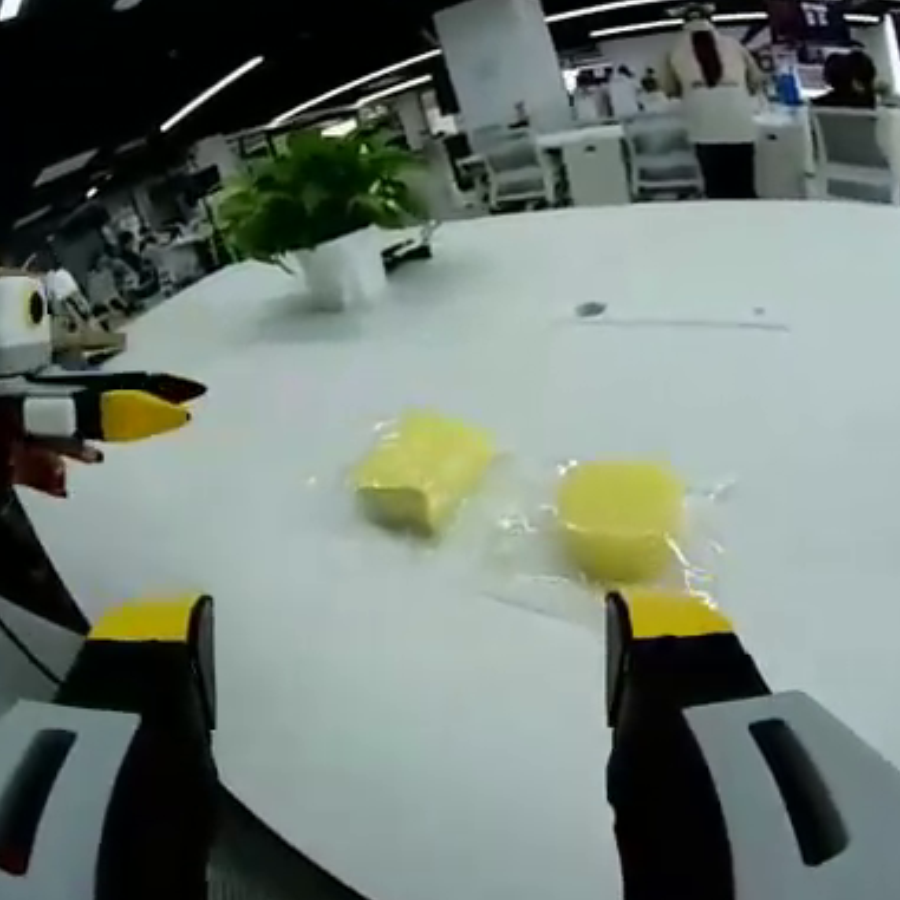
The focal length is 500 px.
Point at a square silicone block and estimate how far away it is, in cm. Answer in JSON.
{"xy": [431, 461], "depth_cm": 36.1}
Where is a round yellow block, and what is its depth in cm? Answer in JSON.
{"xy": [620, 506], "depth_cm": 26.5}
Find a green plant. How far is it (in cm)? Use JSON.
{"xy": [336, 187], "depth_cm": 76.2}
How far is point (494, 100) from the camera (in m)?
4.84
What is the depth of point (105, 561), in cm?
42.1
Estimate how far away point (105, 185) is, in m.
4.88
